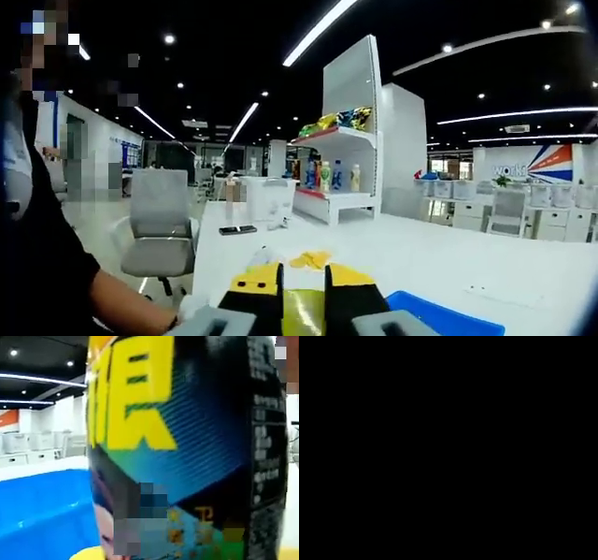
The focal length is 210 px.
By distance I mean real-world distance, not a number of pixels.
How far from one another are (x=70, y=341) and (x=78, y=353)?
0.588 metres

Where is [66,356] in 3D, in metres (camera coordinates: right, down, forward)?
(-2.002, -2.041, 4.119)

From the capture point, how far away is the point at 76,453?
2.789m

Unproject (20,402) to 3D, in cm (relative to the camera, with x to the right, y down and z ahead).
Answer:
(-428.4, -141.7, 555.3)

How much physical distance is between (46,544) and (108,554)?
82mm

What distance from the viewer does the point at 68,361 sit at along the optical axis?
14.374ft

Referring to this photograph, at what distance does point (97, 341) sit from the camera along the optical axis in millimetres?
53

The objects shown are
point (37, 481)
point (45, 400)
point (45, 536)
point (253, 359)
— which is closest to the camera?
point (253, 359)

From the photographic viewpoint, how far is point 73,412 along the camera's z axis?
5.906m

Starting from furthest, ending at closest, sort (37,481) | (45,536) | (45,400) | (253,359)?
(45,400) → (37,481) → (45,536) → (253,359)

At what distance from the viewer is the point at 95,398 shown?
2.08 inches

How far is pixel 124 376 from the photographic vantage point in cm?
4.7

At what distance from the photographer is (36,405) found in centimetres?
580.5

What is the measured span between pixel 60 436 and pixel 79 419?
11.498 ft

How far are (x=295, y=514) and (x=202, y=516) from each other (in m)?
0.277

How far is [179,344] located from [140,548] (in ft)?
0.167

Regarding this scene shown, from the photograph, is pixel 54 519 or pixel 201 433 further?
pixel 54 519

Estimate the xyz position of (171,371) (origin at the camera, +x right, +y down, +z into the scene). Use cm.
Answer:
(0.4, -1.7, 4.3)

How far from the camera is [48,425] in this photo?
19.302ft

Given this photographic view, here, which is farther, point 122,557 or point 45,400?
point 45,400

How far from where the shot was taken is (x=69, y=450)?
8.776ft

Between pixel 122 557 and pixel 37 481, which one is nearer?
pixel 122 557

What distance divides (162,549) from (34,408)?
705.4 centimetres
